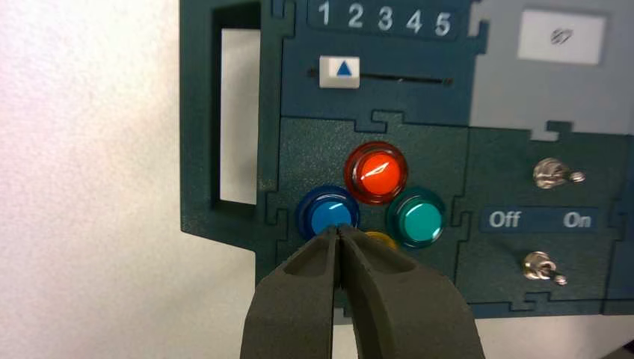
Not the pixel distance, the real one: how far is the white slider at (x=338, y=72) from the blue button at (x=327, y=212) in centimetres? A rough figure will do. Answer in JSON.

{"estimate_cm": 7}

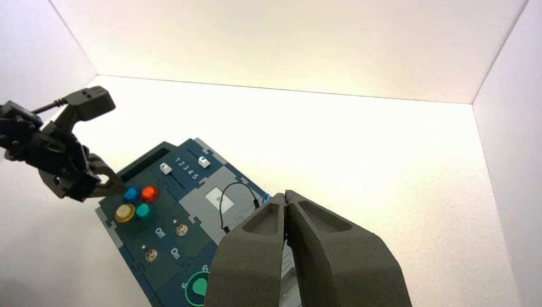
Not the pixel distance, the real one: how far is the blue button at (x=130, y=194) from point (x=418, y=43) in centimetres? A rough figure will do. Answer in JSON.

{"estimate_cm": 63}

